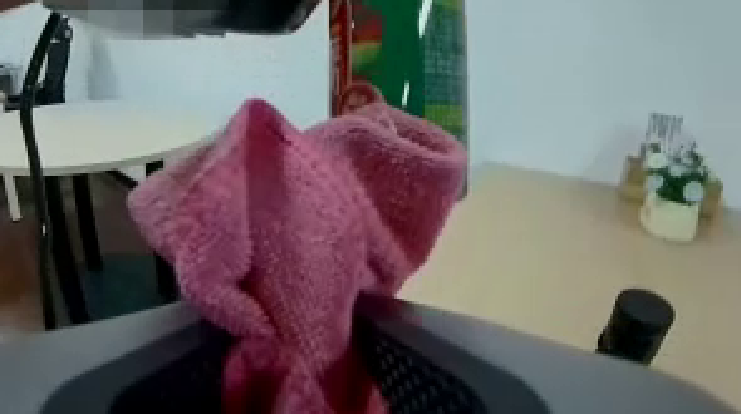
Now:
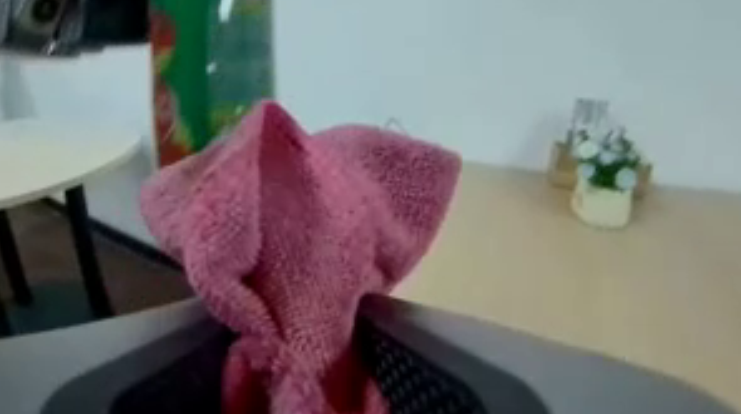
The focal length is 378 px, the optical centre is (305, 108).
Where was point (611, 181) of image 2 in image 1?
[679, 194]
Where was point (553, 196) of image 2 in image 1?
[623, 210]
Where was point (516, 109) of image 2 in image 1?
[590, 120]
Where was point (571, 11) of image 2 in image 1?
[650, 24]
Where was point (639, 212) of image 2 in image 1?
[706, 231]
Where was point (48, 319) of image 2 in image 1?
[112, 289]
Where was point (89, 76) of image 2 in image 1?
[174, 65]
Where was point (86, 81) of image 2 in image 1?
[171, 69]
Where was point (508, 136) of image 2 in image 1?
[582, 148]
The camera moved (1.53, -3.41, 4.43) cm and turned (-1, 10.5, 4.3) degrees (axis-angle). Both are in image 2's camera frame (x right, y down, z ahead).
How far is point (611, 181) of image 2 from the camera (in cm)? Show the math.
Same point in image 1: (679, 194)
Lens distortion: too large to triangulate
Depth by eye ~ 57.2 cm
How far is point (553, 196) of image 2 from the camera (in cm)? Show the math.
Same point in image 1: (623, 210)
Lens distortion: too large to triangulate
Depth by eye ~ 73.7 cm
